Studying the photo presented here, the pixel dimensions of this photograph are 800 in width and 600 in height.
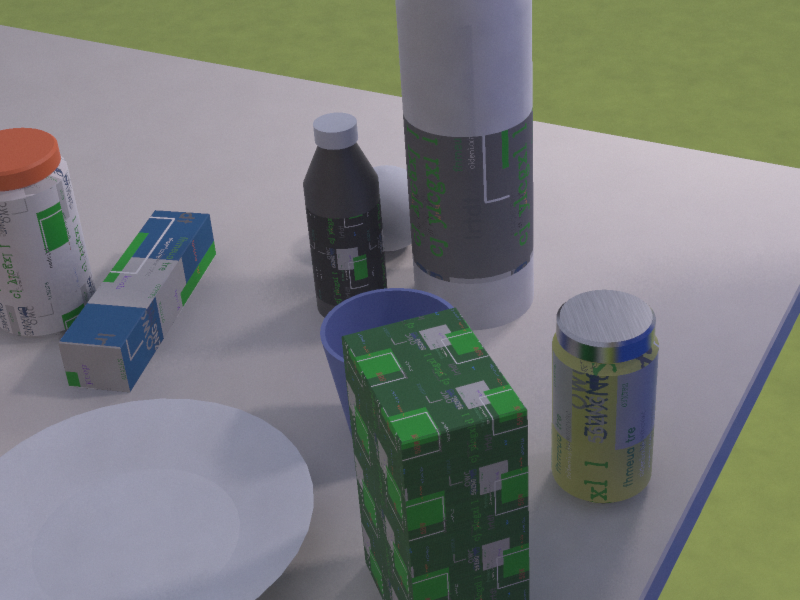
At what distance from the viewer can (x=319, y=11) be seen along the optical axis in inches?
147.52

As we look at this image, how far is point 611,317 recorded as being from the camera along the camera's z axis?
75.6cm

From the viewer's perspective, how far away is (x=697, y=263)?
1.01 metres

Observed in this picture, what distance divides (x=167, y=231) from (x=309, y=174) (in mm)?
154

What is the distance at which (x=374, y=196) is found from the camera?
36.76 inches

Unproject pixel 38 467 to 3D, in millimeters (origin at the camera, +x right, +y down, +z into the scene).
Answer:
(-227, 105, 843)

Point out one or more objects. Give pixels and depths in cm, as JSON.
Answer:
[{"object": "bottle", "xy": [343, 215], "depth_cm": 92.6}, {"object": "box", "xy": [138, 302], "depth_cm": 94.8}]

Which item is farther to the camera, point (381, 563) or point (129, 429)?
point (129, 429)

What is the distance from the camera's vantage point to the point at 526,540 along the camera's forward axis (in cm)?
67.5

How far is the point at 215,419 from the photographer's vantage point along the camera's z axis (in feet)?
2.83

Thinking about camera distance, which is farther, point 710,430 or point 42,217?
point 42,217

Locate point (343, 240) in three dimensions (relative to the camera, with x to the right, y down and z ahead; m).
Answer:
(-0.039, -0.042, 0.937)

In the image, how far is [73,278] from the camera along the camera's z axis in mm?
972

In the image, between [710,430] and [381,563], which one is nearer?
[381,563]

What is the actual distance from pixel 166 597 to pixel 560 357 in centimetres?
26.1

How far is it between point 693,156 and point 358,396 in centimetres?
57.2

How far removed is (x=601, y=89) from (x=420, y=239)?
2382 mm

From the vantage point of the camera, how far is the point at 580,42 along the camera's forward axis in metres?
3.46
